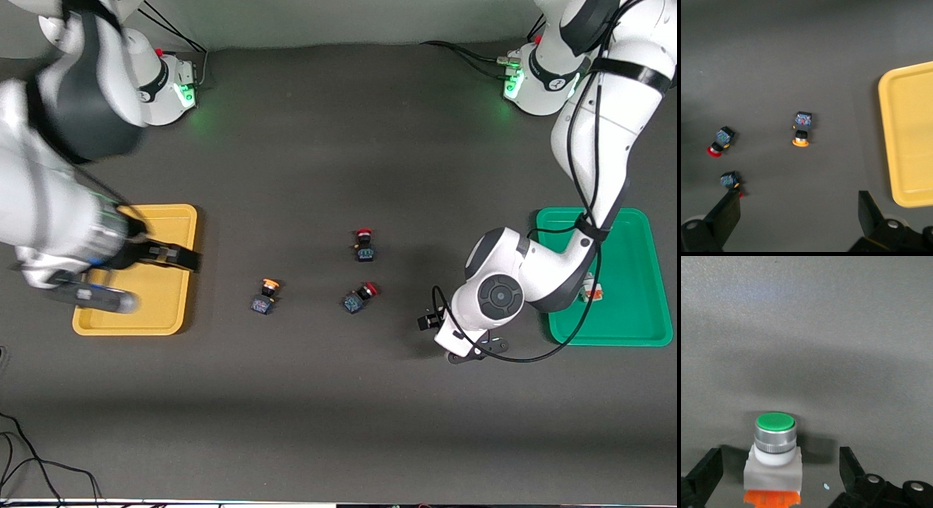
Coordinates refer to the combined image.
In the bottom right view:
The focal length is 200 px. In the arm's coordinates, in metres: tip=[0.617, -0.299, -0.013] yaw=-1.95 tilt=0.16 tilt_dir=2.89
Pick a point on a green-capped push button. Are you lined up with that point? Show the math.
Green-capped push button: at (774, 458)
Where the gripper would land: (781, 461)
Error right in the image ≈ -0.002 m
Error up in the image ≈ 0.026 m
Image right, in the arm's axes = (cos(yaw), sin(yaw)) = (cos(-1.95), sin(-1.95)) = (-0.370, -0.929)
Image up, in the arm's axes = (-sin(yaw), cos(yaw)) = (0.929, -0.370)
Move = error right * image right + error up * image up = -0.002 * (-0.370, -0.929) + 0.026 * (0.929, -0.370) = (0.025, -0.008) m
New position = tip + move = (0.617, -0.299) + (0.025, -0.008) = (0.642, -0.307) m
Distance to move = sqrt(0.025^2 + (-0.008)^2) = 0.026 m
Lined up (within 0.02 m)? 0.026 >= 0.02, so no
